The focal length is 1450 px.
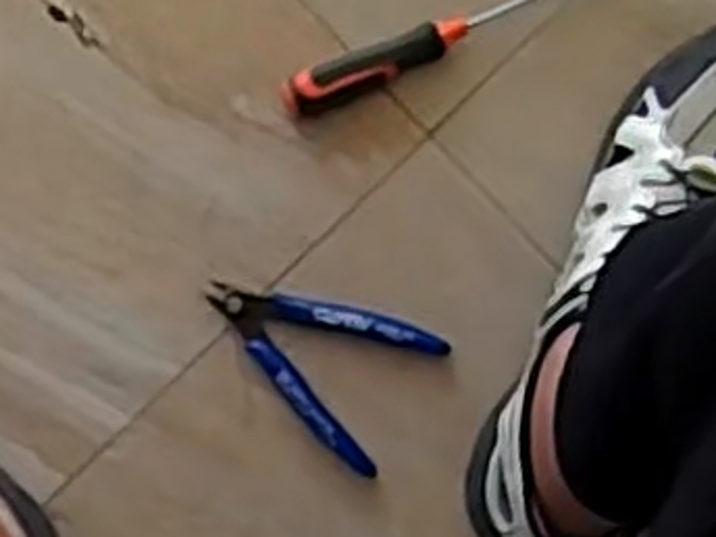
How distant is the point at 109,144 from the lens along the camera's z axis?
0.745 metres

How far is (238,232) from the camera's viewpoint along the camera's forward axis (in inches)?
29.43

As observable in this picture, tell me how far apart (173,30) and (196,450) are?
0.218 m

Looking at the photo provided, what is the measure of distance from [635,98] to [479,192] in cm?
8.9

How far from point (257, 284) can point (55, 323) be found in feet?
0.353

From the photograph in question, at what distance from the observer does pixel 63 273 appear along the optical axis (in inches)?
29.40

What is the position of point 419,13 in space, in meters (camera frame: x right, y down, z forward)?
(0.030, -0.129, 0.745)

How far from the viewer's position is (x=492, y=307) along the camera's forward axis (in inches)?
29.59

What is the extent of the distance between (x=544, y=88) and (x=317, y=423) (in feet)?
0.673

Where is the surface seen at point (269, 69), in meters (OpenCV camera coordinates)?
(-0.045, -0.101, 0.743)

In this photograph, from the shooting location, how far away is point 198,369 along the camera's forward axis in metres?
0.749

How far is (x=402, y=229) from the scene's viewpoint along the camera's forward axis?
2.466ft

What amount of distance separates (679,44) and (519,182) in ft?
0.338

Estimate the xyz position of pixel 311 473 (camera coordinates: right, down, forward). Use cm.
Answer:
(-2.4, 10.7, 75.1)

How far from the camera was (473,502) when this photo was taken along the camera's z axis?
71.7 cm

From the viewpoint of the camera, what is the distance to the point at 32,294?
0.747 meters

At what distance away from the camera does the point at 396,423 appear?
2.468 ft

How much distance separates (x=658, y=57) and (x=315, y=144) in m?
0.177
